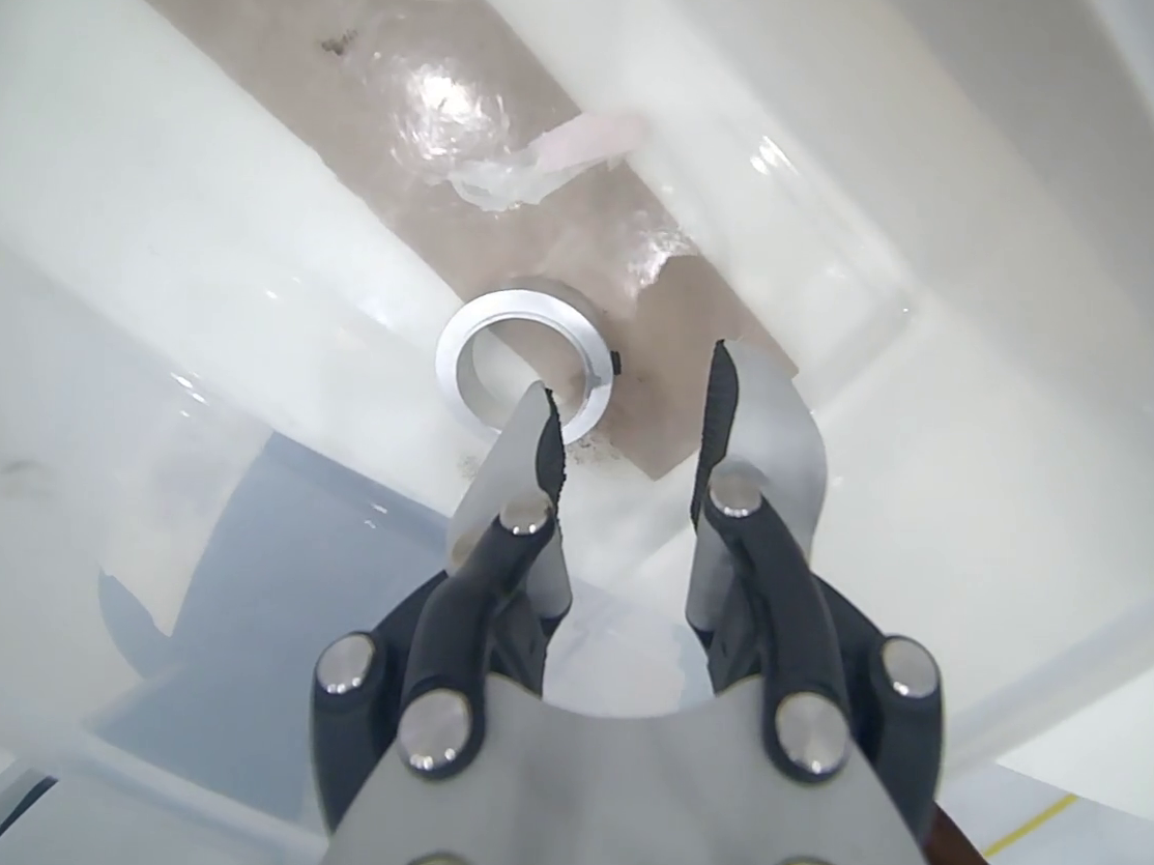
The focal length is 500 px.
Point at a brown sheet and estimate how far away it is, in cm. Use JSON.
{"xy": [232, 5], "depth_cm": 10.9}
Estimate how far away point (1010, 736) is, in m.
0.25
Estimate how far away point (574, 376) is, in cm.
14.9
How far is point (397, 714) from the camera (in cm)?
6.6
